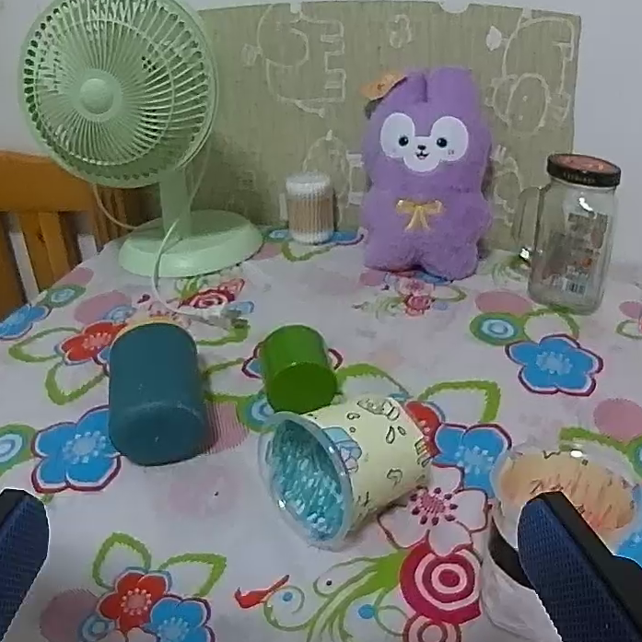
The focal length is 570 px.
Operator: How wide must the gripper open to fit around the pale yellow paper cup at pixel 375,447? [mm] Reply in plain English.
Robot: Probably around 64mm.
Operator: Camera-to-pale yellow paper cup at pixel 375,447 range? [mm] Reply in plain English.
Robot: Maybe 285mm.
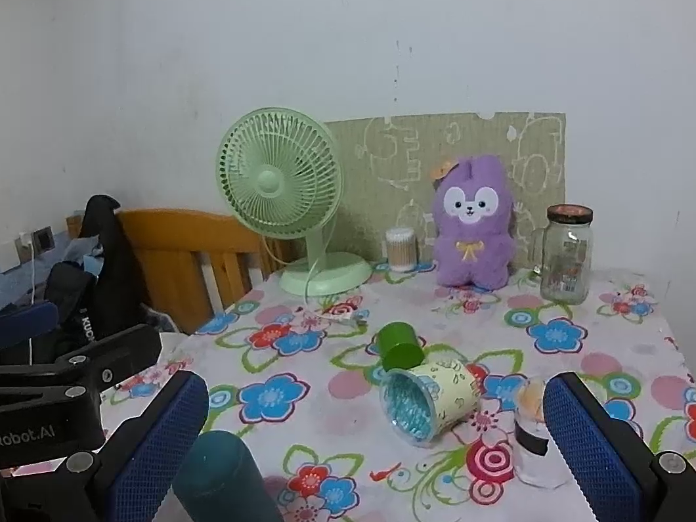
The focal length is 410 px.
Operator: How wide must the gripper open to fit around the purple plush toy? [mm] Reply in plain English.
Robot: Probably around 123mm.
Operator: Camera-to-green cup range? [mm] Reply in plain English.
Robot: Maybe 450mm.
